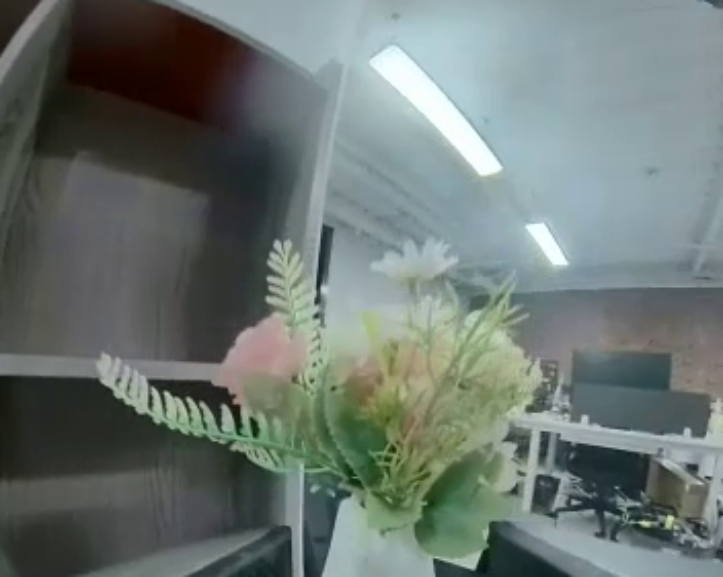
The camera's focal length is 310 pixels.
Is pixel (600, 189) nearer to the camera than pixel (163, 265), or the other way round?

Looking at pixel (163, 265) and pixel (600, 189), what sits nearer the lens is pixel (163, 265).

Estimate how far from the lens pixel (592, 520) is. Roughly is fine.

The distance from the camera to pixel (592, 520) comes out to 1.3 m.

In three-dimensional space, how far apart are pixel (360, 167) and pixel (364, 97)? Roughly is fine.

The segment joining pixel (360, 167) and pixel (364, 97) has a length of 0.7 m.

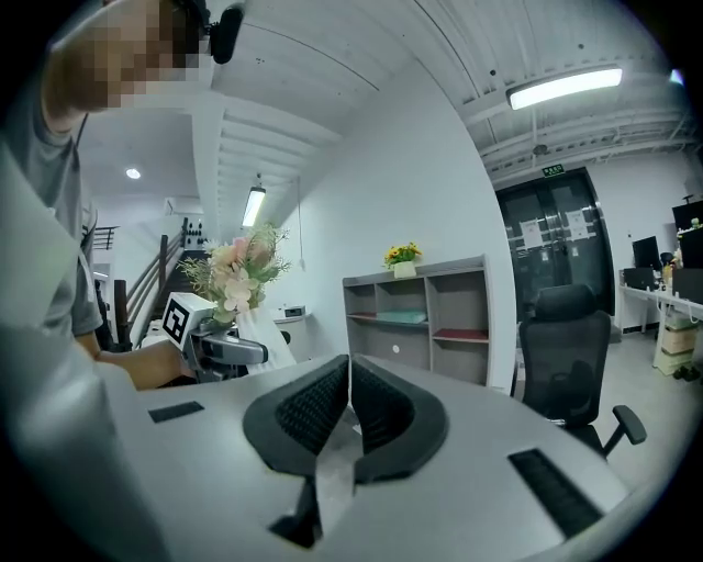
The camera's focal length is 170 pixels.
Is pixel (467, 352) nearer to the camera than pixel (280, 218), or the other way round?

Looking at pixel (280, 218) and pixel (467, 352), what sits nearer the lens is pixel (467, 352).

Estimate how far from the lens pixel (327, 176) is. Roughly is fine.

The distance from the camera to pixel (327, 176) comes out to 1.4 m.

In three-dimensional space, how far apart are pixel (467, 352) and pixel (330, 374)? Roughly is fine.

The segment joining pixel (467, 352) and pixel (330, 374) has a length of 0.8 m.

